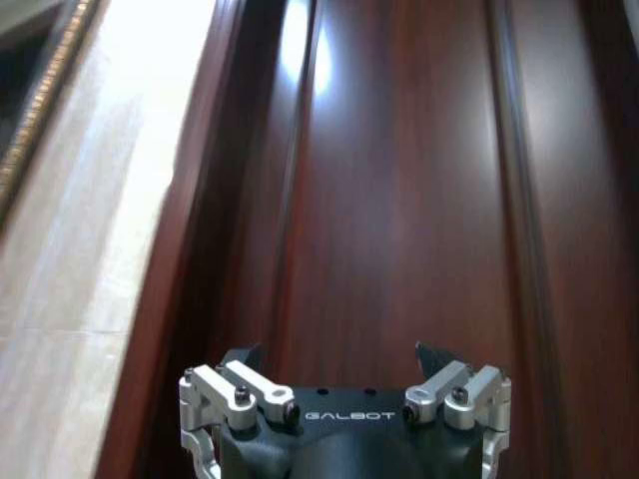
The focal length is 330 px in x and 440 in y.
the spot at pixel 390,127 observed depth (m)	0.371
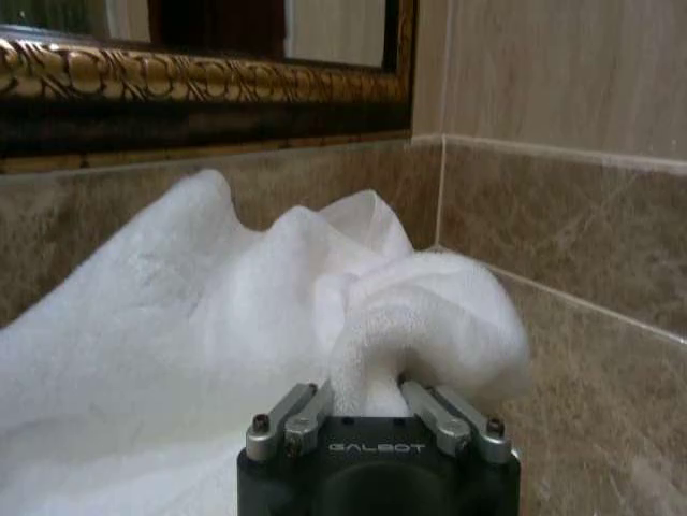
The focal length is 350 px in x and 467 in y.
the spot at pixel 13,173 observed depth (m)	0.183
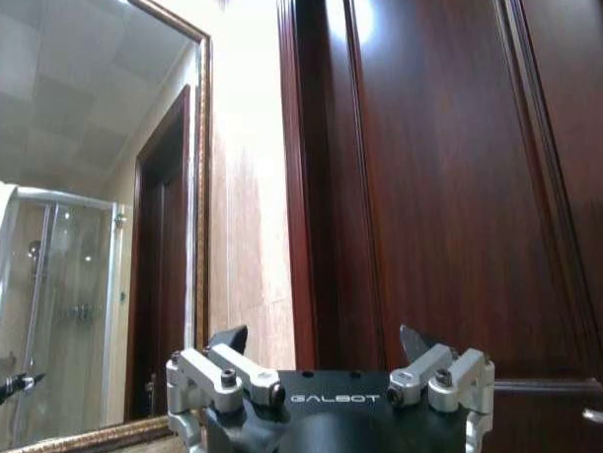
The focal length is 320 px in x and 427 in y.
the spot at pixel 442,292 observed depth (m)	0.695
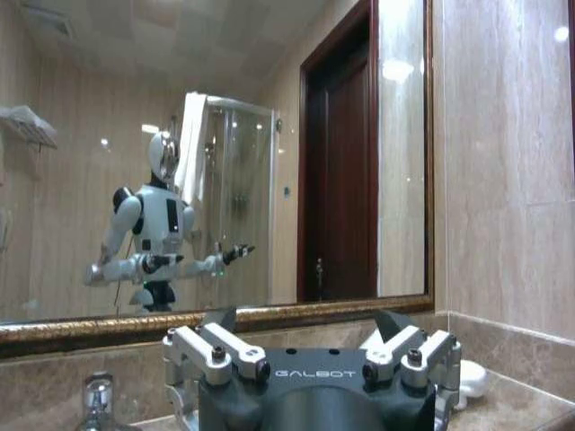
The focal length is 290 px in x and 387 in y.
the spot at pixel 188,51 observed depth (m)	2.331
